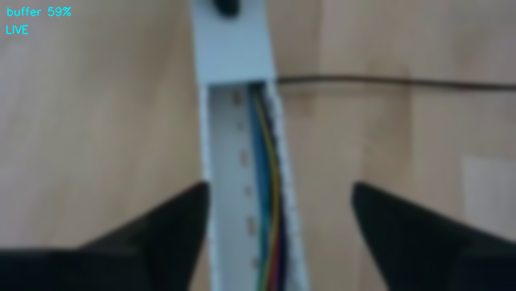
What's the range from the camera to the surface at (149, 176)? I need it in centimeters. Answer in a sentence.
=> Its depth is about 19.9 centimetres.
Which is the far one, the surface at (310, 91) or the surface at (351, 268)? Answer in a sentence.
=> The surface at (310, 91) is the farther one.
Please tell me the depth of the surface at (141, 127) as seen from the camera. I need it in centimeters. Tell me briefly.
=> Looks like 20.7 centimetres.
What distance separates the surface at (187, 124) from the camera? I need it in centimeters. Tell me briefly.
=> Estimated at 21.4 centimetres.
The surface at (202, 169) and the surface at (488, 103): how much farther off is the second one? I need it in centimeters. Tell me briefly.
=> 4.4 centimetres behind.
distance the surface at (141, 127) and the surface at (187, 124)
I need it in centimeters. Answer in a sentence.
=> That's roughly 3.6 centimetres.
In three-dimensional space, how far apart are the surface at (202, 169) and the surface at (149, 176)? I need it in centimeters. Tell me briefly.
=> ~4.0 centimetres
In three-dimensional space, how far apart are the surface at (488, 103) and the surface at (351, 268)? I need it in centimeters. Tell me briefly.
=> Roughly 20.9 centimetres.
